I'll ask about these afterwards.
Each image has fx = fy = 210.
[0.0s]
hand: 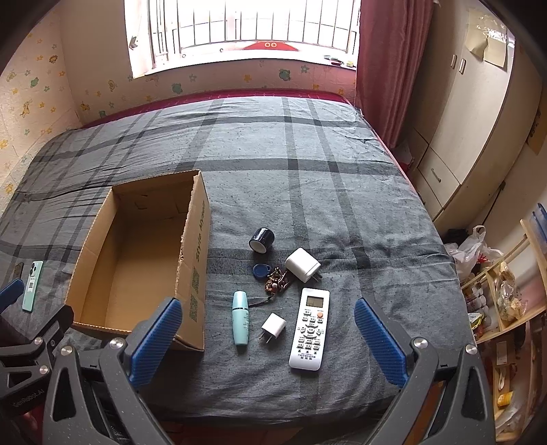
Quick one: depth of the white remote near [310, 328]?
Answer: 0.295 m
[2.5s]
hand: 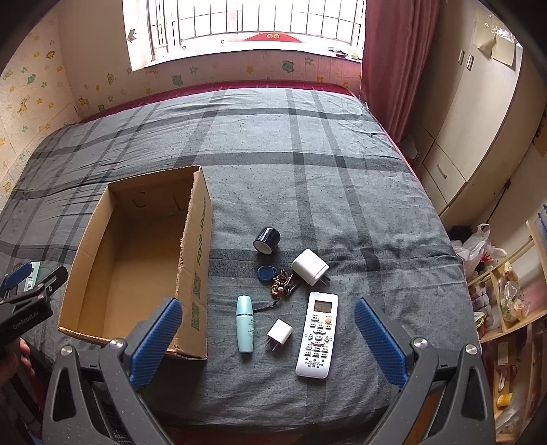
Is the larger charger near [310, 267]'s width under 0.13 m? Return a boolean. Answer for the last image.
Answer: true
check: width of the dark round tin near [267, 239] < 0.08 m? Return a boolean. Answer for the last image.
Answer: true
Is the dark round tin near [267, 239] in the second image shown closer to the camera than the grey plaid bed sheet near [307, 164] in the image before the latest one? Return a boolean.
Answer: true
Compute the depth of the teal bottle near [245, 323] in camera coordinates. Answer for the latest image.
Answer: 0.284 m
